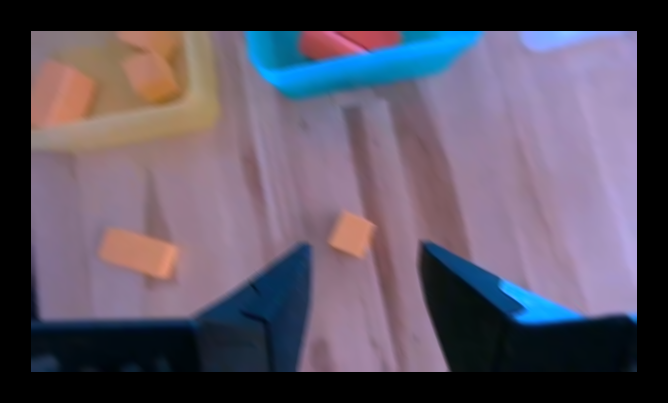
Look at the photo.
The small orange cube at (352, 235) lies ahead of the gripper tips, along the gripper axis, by 13.3 cm.
